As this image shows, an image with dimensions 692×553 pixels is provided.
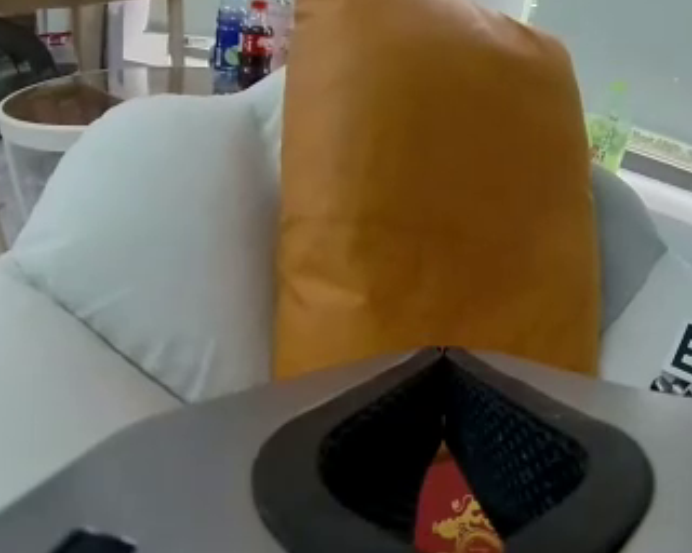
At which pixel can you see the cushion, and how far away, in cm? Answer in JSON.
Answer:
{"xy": [420, 193], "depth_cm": 23.8}

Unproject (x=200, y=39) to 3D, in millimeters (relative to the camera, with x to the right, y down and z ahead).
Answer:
(-722, -990, 1227)

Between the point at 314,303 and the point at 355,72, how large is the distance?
0.571ft

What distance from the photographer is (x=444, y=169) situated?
0.239m

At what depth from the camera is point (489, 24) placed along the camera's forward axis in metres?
0.234

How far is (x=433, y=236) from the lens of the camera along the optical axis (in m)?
0.249

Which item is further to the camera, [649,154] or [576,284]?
[649,154]

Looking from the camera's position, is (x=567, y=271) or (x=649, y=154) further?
(x=649, y=154)

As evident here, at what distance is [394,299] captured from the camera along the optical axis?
9.73 inches

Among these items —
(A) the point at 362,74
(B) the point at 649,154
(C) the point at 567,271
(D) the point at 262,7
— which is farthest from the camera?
(B) the point at 649,154

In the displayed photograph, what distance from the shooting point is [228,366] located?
0.936ft

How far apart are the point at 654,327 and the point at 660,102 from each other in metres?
0.543

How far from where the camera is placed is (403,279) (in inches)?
9.72

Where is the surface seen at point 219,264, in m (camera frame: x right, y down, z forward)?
(-0.101, -0.007, 0.269)

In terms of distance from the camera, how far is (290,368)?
277 millimetres

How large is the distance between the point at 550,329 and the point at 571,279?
5.9 centimetres

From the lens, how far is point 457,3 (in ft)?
0.742

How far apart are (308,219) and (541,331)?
0.246 m
